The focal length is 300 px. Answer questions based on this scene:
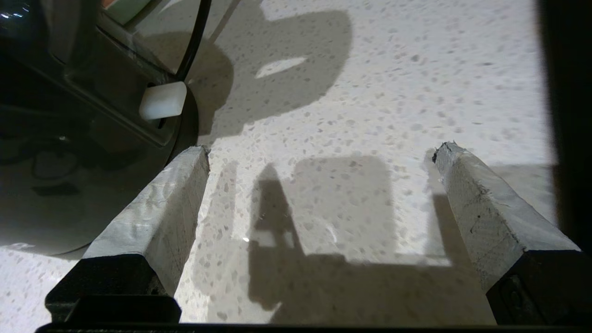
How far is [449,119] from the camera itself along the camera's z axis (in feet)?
0.49

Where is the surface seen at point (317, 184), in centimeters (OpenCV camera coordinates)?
(1.1, 0.7, 16.0)

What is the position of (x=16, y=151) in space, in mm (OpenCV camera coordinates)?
(-105, -7, 111)

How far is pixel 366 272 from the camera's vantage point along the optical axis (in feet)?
0.44

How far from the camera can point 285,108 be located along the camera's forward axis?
186mm

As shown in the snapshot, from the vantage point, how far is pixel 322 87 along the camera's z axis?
184 millimetres

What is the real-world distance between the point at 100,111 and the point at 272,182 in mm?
89

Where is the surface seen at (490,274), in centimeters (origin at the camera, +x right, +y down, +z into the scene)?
(5.8, 3.1, 8.8)

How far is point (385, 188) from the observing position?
0.486 ft

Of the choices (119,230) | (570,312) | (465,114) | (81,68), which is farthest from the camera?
(465,114)

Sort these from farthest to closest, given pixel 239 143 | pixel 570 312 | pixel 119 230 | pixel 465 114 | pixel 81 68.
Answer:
pixel 239 143
pixel 465 114
pixel 81 68
pixel 119 230
pixel 570 312

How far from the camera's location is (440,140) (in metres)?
0.15

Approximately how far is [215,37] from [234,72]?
0.156 feet

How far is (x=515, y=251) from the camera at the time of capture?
0.08m

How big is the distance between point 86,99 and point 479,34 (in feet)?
0.66

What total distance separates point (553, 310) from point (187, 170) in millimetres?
112

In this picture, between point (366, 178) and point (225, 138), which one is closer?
point (366, 178)

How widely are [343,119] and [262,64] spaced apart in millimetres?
77

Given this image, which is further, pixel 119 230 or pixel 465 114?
pixel 465 114

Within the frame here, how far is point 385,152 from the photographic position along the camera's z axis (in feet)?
0.51

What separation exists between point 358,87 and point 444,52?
0.05 meters

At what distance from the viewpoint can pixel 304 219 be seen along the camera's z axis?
15.5 cm

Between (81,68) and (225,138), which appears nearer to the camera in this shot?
(81,68)
